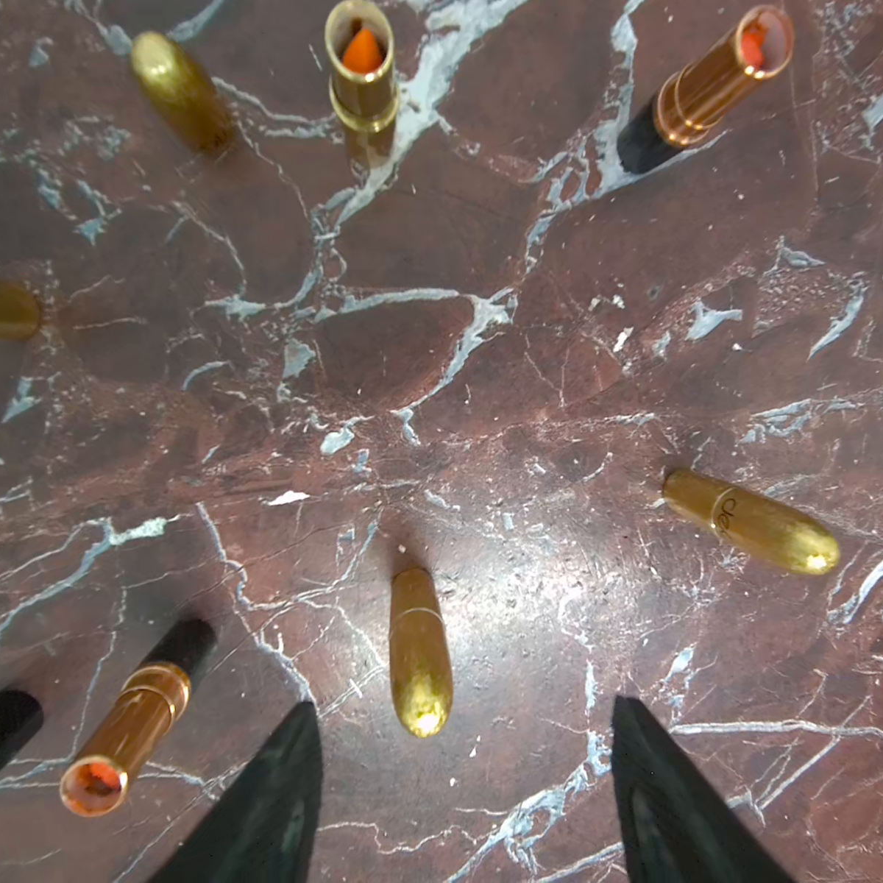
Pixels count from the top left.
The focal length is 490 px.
The distance between the camera and the gold lipstick seen at (x=420, y=648) comes out to 0.148 m.
The estimated width of the gold lipstick seen at (x=420, y=648) is 0.018 m.
